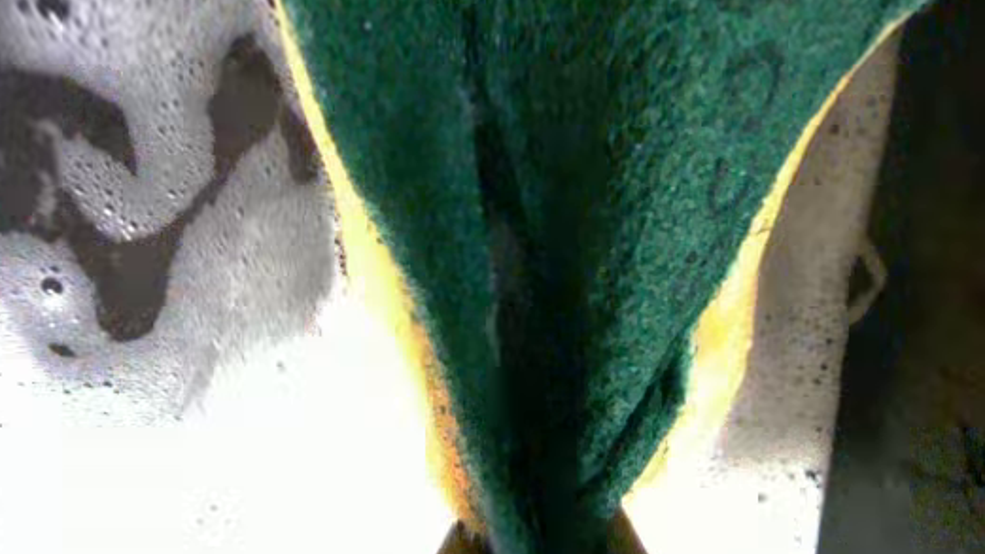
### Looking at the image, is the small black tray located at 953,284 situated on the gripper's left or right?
The answer is right.

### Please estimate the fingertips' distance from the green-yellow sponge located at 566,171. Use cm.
That's about 5.3 cm.

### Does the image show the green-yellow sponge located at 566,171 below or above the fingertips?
The green-yellow sponge located at 566,171 appears above the fingertips in the image.

